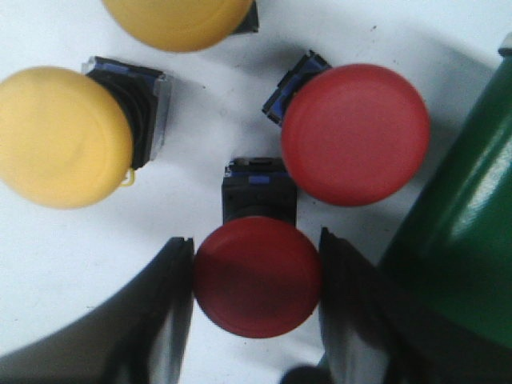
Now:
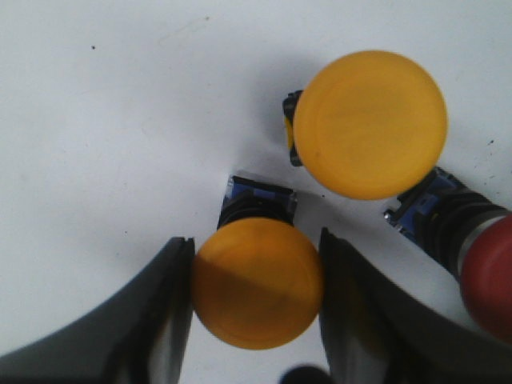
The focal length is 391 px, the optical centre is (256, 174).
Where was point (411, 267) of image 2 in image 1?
hidden
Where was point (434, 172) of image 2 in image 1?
[305, 56]
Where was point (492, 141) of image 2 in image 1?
[375, 26]
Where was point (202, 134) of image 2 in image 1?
[64, 14]
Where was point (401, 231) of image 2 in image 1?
[269, 116]
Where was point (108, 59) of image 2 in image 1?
out of view
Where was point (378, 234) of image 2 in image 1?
[261, 127]
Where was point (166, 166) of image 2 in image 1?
[28, 52]
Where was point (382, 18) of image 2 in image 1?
out of view
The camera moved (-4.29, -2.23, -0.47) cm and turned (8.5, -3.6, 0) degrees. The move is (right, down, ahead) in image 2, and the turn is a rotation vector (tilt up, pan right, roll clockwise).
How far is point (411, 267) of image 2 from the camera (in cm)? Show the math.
Same point in image 1: hidden, so can't triangulate
Depth by eye ≈ 18.2 cm
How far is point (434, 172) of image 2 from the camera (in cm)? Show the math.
Same point in image 1: (305, 56)
Lens distortion: small
Without the rotation = (305, 56) rotated by (-8.5, 3.6, 0) degrees = (328, 116)
Disparity in x = 328 - 434 = -106 px
Pixels from centre = 328 - 256 = 72 px
Depth = (focal length * move right - pixels from centre * move ahead) / disparity = (391 * (-4.29) - 72 * (-0.47)) / (-106) = (-1677.39 - (-33.84)) / (-106) = -1643.55 / (-106) = 15.5 cm
